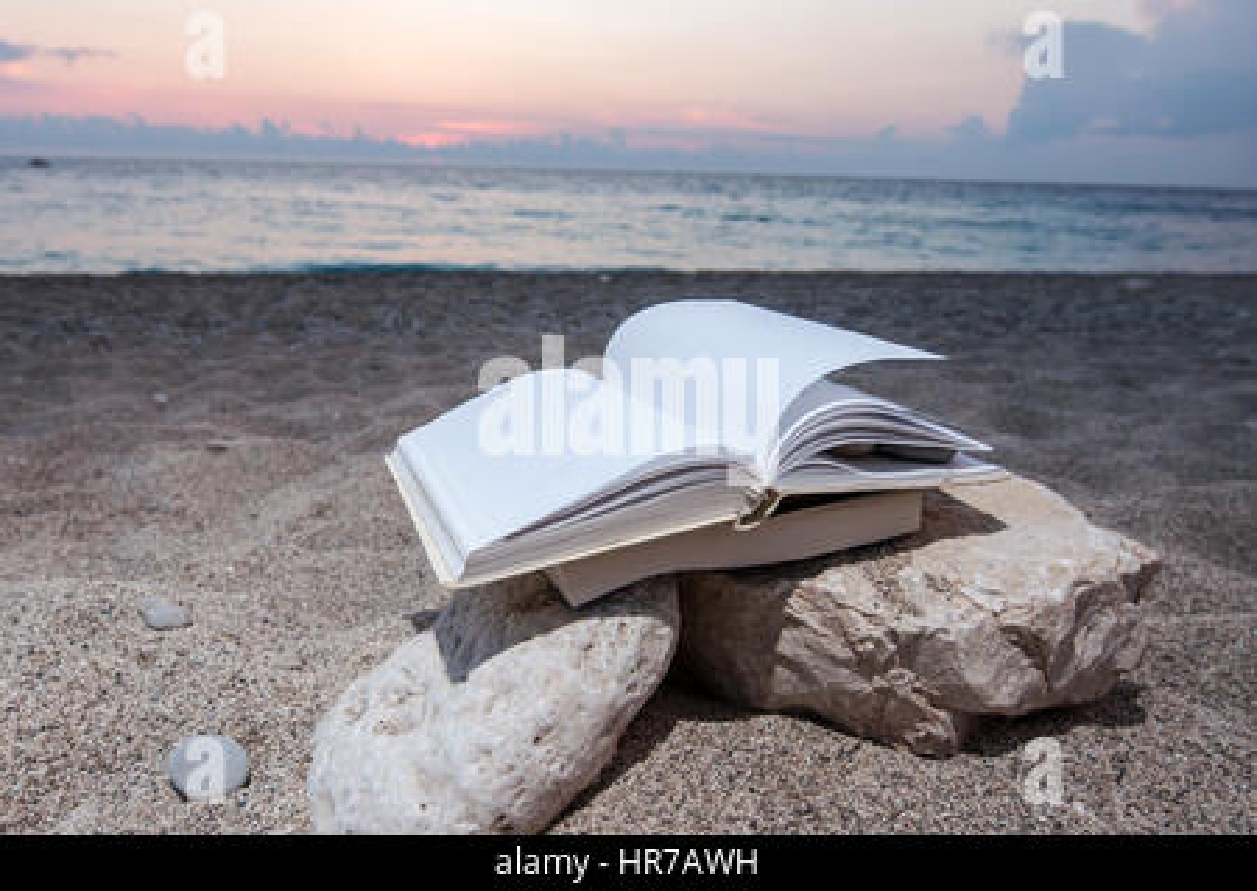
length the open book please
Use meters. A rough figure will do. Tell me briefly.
Around 0.25 meters long.
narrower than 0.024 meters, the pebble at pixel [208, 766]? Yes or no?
No
